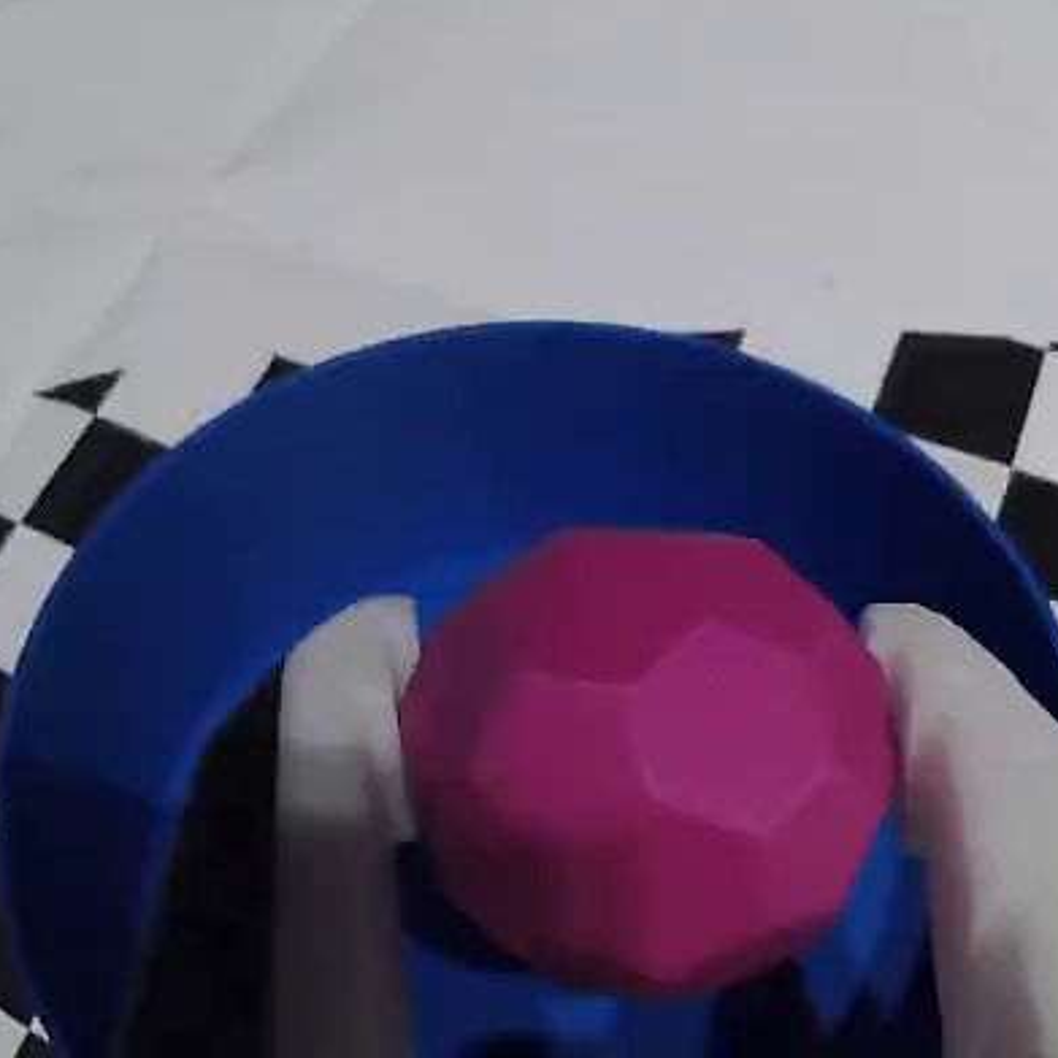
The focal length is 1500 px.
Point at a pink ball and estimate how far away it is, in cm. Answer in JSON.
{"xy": [650, 731], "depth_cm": 9.5}
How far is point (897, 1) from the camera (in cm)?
25.7
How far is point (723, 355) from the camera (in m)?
0.151
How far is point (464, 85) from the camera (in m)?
0.241
